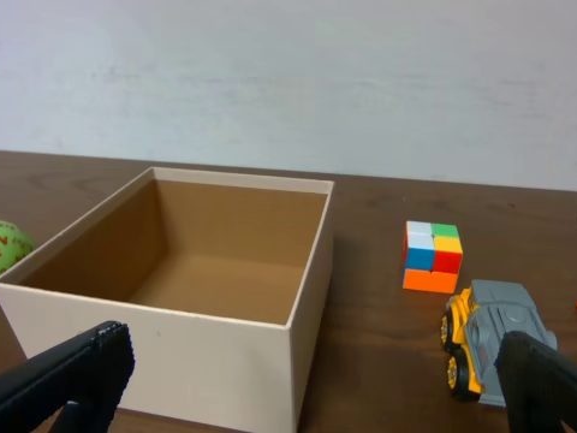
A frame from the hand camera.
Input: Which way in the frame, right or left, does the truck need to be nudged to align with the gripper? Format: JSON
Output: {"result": "left"}
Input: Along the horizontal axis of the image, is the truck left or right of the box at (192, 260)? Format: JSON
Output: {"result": "right"}
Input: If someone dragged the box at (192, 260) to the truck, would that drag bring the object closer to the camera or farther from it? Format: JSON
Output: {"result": "closer"}
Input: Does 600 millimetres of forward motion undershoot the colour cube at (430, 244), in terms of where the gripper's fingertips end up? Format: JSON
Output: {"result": false}
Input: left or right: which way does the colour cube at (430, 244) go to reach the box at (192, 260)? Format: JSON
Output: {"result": "left"}
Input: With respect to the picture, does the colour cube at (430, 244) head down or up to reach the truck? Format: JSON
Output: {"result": "down"}
